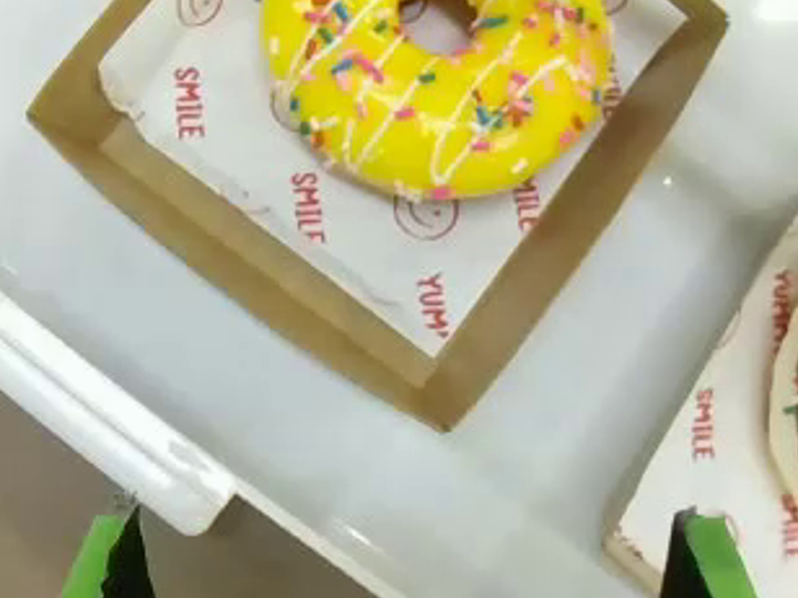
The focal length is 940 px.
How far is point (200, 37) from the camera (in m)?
0.249
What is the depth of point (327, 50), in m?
0.228
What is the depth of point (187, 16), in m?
0.246
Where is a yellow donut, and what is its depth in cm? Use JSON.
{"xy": [418, 122], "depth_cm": 22.8}
